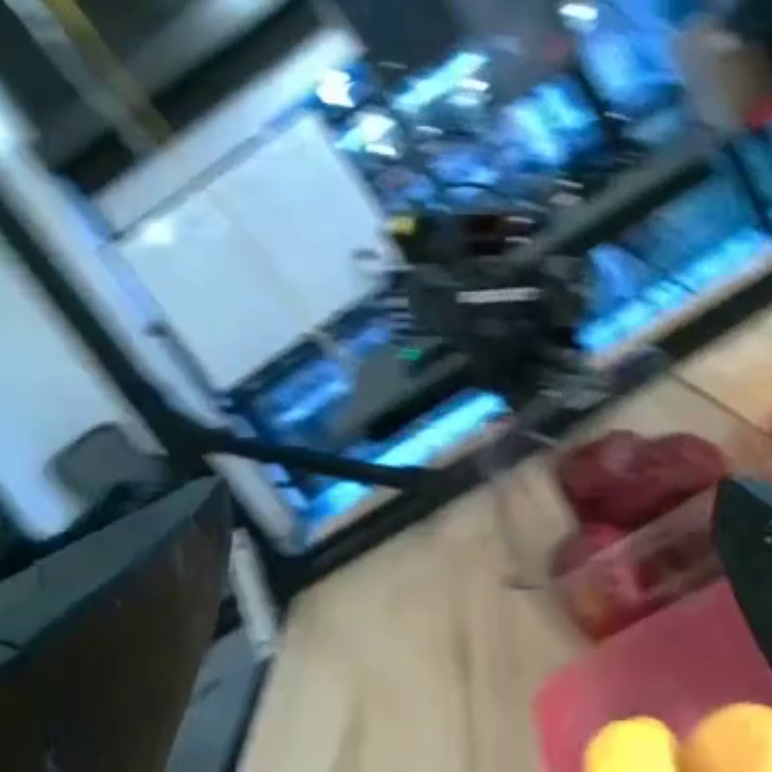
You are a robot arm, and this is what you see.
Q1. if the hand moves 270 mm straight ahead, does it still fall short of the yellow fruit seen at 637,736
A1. nope

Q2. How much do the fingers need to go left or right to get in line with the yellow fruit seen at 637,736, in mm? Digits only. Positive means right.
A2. 90

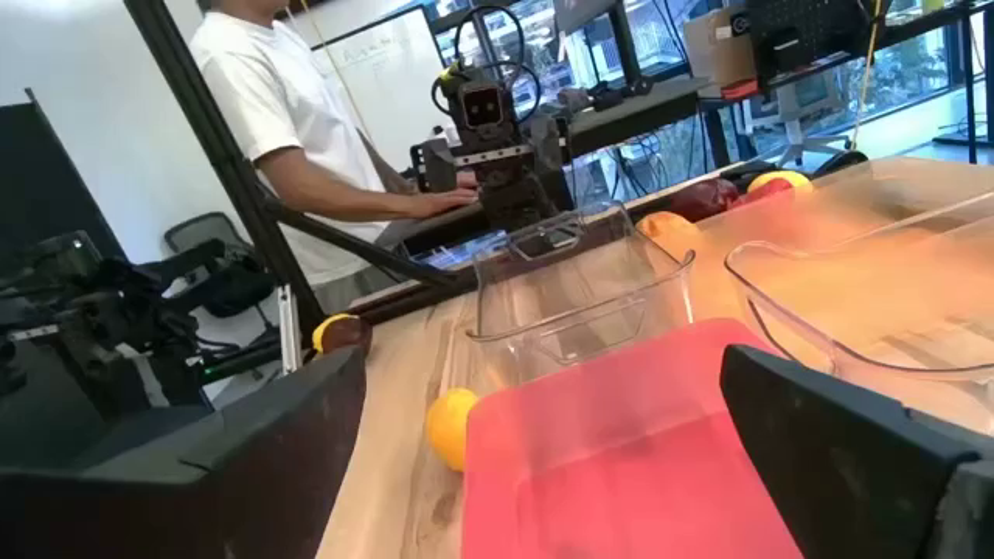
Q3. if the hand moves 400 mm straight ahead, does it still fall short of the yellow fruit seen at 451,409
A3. nope

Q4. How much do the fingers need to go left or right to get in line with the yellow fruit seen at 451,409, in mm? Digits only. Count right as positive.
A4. -54

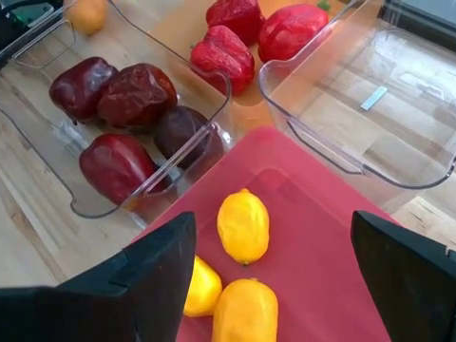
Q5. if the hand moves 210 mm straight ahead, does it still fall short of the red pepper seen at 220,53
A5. yep

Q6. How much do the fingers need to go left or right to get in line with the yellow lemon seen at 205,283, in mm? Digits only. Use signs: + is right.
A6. -51

